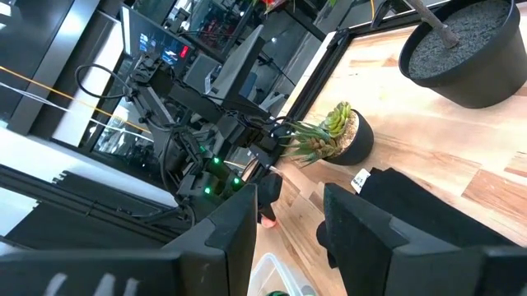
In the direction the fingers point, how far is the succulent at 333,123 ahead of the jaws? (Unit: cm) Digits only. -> 34.9
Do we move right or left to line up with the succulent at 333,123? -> right
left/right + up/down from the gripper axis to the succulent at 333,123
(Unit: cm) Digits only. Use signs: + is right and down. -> (10.0, 6.6)
